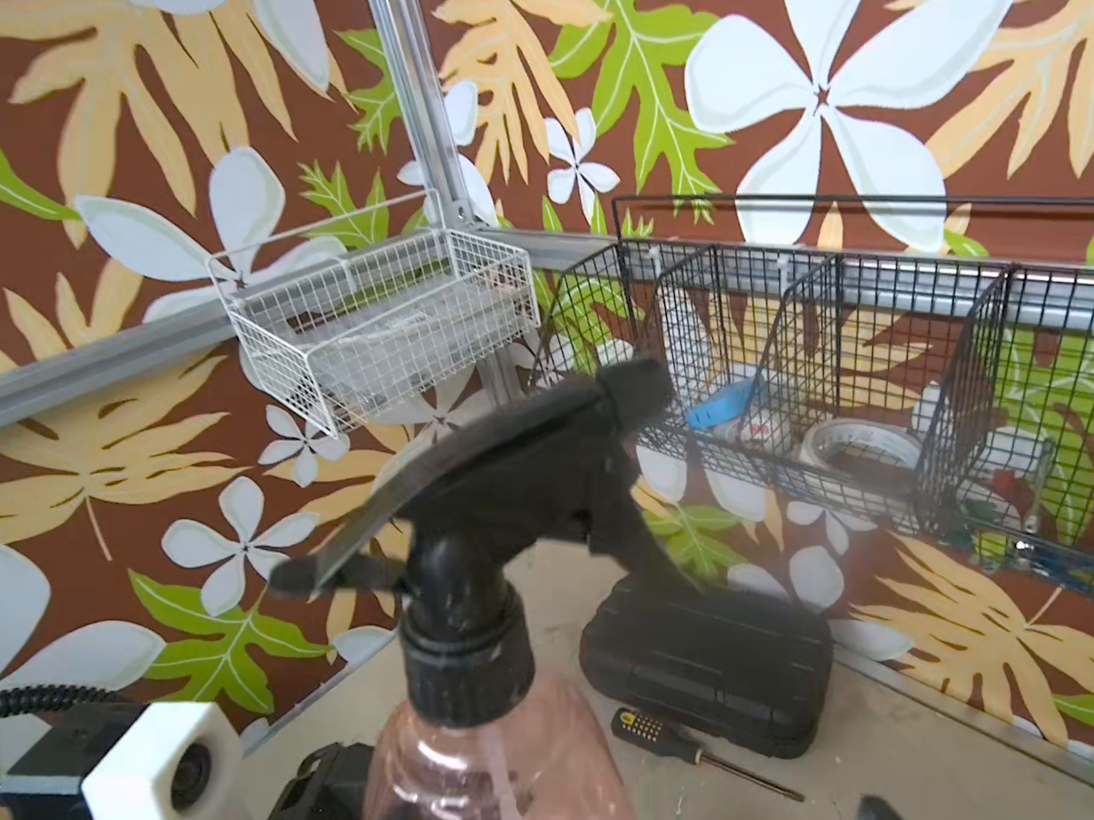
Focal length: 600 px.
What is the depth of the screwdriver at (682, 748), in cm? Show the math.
True size ≈ 18.5 cm
Edges: (614, 717), (798, 802)
Size in the image = sqrt((798 - 614)^2 + (802 - 717)^2) = 203 px
Depth = focal length * true size / size in the image = 600 * 18.5 / 203 = 54.7 cm
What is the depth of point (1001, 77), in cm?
35.2
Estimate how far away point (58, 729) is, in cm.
17.7
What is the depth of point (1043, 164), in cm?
35.9
